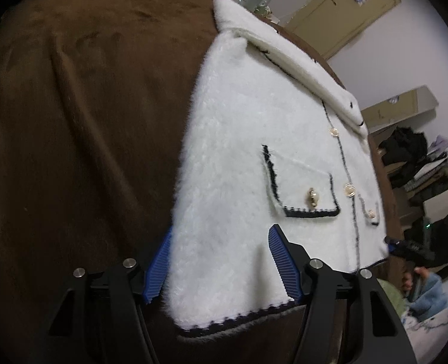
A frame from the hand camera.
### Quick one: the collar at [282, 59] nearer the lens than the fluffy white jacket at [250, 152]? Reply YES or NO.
NO

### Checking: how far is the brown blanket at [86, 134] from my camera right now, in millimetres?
85

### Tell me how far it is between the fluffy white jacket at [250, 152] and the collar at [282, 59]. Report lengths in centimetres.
22.4

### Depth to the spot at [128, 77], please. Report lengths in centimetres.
11.3

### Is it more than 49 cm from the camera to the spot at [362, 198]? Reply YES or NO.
NO

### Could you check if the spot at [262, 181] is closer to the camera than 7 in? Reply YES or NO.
YES

